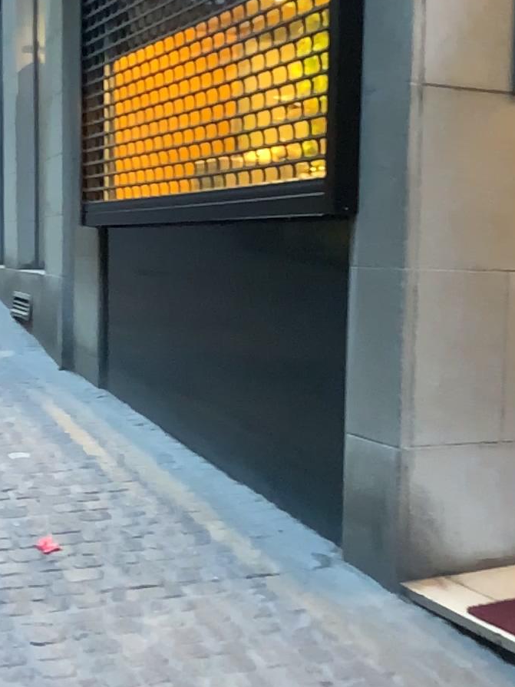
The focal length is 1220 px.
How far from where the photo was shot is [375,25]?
3.48 meters

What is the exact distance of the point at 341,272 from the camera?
3.71 meters

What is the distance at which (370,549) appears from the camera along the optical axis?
139 inches

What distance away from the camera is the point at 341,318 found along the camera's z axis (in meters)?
3.65

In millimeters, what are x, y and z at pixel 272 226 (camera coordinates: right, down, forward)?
(51, -392, 4127)

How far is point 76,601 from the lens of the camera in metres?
3.30

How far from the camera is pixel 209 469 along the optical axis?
15.3ft

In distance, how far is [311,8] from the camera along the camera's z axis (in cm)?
374

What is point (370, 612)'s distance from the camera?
10.6 feet

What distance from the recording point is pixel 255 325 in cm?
425
